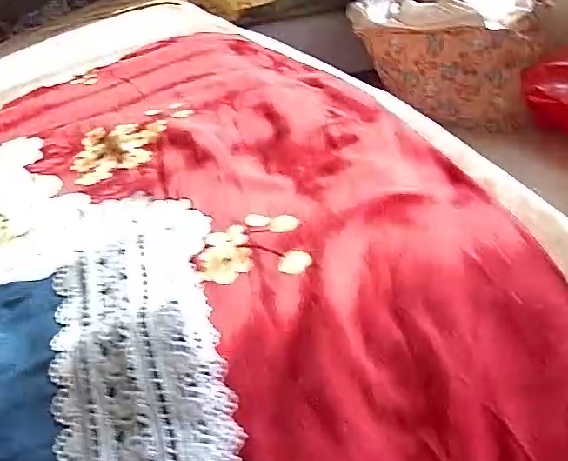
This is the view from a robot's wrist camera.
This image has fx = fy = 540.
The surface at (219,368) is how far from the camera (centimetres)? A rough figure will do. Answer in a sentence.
Measured from the camera, the surface at (219,368) is 23 centimetres away.
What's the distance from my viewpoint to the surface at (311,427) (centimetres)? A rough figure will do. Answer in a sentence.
Looking through the camera, the surface at (311,427) is about 19 centimetres away.
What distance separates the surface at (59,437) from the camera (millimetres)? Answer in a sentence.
In this image, the depth of the surface at (59,437) is roughly 195 millimetres.
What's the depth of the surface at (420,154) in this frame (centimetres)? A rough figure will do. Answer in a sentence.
Along the camera's viewing axis, the surface at (420,154) is 35 centimetres out.
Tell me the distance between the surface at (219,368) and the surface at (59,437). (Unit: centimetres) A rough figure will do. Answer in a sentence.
The surface at (219,368) and the surface at (59,437) are 8 centimetres apart.
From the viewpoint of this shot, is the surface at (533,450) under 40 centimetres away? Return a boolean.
True
